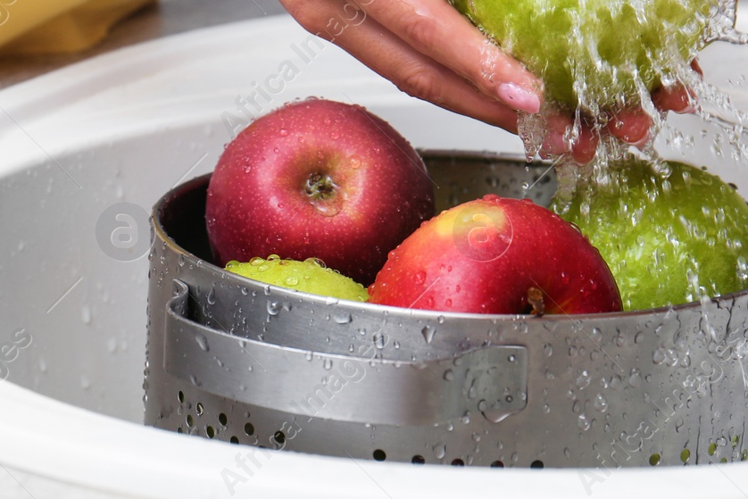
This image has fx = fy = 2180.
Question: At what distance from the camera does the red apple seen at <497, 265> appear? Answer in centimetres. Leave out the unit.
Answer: 64

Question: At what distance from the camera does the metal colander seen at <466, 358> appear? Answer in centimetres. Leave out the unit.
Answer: 61

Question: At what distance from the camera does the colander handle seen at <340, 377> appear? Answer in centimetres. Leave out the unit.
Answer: 61

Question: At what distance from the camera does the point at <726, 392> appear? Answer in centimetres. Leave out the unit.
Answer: 65

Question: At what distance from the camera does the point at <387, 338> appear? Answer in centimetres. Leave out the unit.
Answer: 62

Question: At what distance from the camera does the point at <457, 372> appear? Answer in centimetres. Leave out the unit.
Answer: 61

